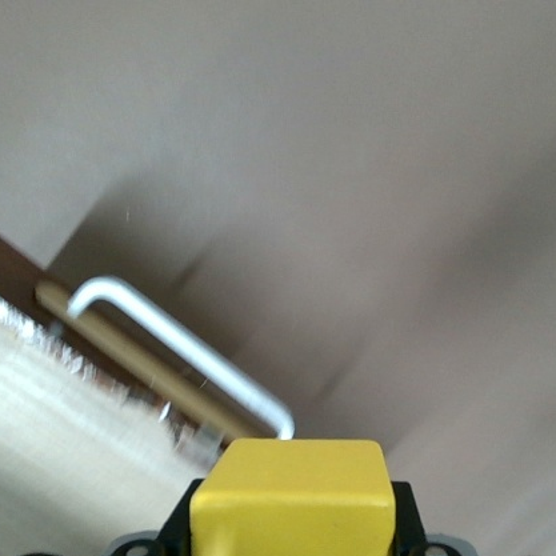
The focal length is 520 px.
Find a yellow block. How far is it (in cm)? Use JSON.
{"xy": [291, 516], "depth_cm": 12.4}
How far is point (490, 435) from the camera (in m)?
0.53
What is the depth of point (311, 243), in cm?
46.4
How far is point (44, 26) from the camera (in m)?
0.40
